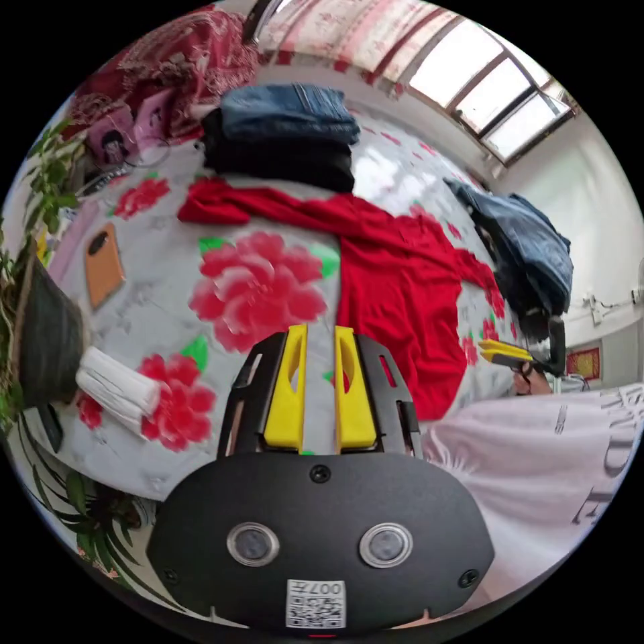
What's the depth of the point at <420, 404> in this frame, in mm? I'd say 288 mm.
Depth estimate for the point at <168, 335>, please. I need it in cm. The depth is 20.4 cm.
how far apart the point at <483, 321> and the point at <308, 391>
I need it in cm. 54.0 cm or so.
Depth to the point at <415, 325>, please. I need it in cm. About 33.1 cm from the camera.
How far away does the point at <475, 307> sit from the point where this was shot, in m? Around 0.439 m.
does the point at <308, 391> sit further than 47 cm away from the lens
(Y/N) N
